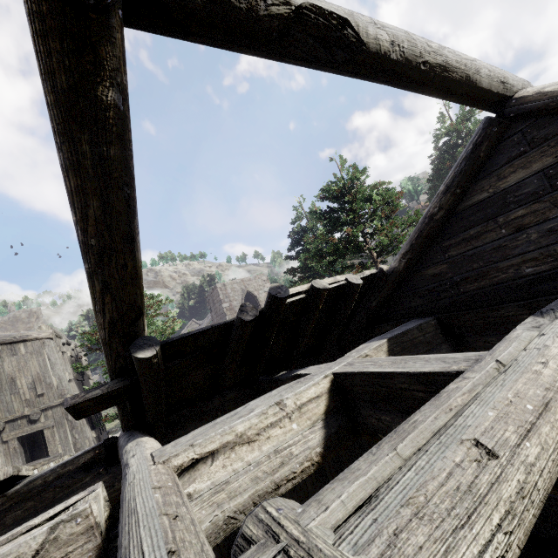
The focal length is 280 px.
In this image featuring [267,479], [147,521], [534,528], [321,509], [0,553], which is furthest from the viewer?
[534,528]

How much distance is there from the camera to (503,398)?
4.64ft

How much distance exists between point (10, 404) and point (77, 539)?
37.4ft

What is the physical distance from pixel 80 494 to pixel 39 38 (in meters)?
3.12

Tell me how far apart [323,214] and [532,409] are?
11.3m

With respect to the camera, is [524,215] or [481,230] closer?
[524,215]

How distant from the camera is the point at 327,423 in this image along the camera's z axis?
305 centimetres

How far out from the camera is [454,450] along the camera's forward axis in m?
1.15

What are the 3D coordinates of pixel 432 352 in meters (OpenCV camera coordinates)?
(2.33, 1.12, 4.25)

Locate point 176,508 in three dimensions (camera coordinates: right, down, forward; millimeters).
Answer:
(-563, 1263, 1534)

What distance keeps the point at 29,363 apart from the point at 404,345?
12.9 meters

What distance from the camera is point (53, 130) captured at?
175cm

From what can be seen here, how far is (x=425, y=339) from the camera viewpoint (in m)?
4.27

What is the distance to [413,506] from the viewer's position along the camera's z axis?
96cm

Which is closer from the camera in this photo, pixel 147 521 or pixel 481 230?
pixel 147 521

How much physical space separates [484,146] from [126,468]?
561 centimetres

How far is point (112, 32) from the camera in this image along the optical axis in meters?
1.60

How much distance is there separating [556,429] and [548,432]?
2.8 inches

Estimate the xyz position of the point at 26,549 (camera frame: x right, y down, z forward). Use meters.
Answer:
(-1.63, 1.75, 1.81)

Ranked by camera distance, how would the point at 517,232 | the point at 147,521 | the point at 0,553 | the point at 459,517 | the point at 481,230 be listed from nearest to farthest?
1. the point at 459,517
2. the point at 147,521
3. the point at 0,553
4. the point at 517,232
5. the point at 481,230

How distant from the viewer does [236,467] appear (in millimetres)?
2531

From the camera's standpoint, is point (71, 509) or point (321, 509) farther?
point (71, 509)

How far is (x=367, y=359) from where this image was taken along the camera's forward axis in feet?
10.5
